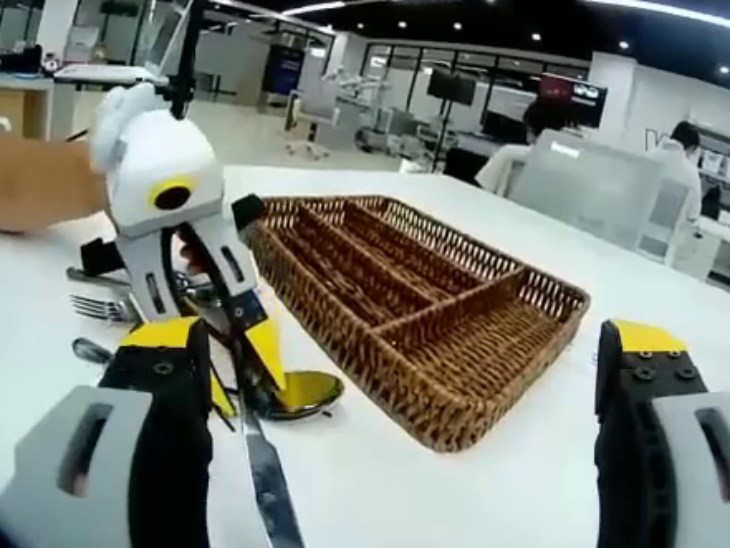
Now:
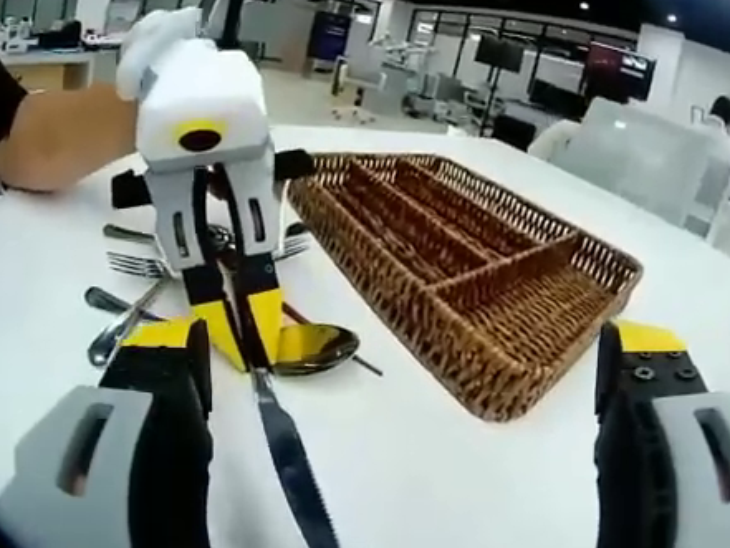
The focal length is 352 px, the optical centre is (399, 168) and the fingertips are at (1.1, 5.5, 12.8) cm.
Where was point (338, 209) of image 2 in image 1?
[287, 255]
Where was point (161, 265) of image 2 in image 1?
[121, 309]
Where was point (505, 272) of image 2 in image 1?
[451, 311]
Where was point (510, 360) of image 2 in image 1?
[453, 396]
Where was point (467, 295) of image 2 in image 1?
[414, 334]
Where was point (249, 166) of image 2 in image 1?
[210, 220]
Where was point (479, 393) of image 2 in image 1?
[427, 426]
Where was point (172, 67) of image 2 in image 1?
[139, 136]
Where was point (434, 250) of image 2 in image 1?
[381, 292]
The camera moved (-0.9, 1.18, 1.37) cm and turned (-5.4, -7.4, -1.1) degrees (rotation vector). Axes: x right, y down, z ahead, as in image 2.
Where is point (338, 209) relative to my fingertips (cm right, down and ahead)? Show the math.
In image 1: (287, 255)
Lens distortion: small
Corrected for the turn = (287, 255) rotated by (5.4, 7.4, 1.1) degrees = (336, 217)
Parallax in y = 217 - 209 = 8 px, too small to triangulate
Estimated depth ~ 29.8 cm
Right of the camera = (x - centre x) * depth / focal length = (338 - 399) * 29.8 / 352 = -5.2 cm
Down from the camera = (y - centre y) * depth / focal length = (209 - 168) * 29.8 / 352 = 3.5 cm
Offset = (right, down, depth) - fingertips = (-5.2, 3.5, 29.8) - (1.1, 5.5, 12.8) = (-6.3, -2.0, 17.0) cm
Between the fingers? no
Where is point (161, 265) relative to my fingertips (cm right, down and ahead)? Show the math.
In image 1: (121, 309)
Lens distortion: too large to triangulate
Estimated depth ~ 22.1 cm
Right of the camera ~ -18.6 cm
Down from the camera ~ 7.6 cm
Offset = (right, down, depth) - fingertips = (-18.6, 7.6, 22.1) - (1.1, 5.5, 12.8) = (-19.7, 2.1, 9.3) cm
Between the fingers? no
